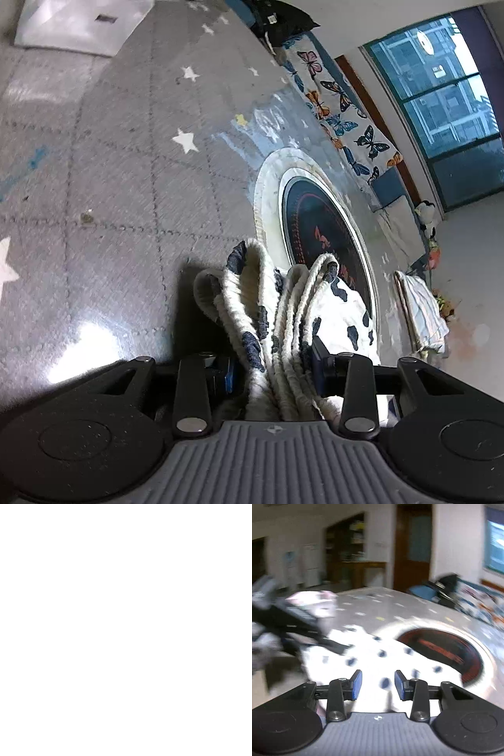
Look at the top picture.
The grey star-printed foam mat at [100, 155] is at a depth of 14.1 centimetres.
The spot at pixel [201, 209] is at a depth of 19.4 centimetres.
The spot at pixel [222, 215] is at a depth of 20.9 centimetres.
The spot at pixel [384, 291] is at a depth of 51.0 centimetres.
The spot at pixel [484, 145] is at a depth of 219.9 centimetres.
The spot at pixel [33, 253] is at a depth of 9.9 centimetres.
